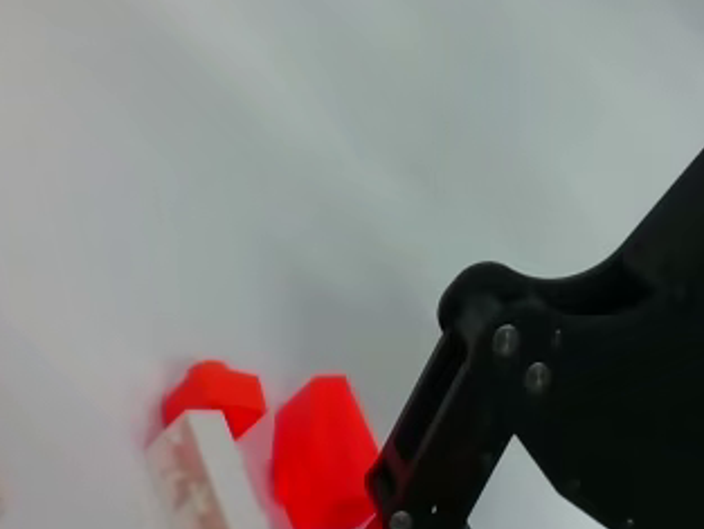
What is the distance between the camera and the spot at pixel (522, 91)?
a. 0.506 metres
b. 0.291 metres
a
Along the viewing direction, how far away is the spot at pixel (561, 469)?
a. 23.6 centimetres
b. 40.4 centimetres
a
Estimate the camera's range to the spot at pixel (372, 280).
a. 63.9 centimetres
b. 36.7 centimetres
b
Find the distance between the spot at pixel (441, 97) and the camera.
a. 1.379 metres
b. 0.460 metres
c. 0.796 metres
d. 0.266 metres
b
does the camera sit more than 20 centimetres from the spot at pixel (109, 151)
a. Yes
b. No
a
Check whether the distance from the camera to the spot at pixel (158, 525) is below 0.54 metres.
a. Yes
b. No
a
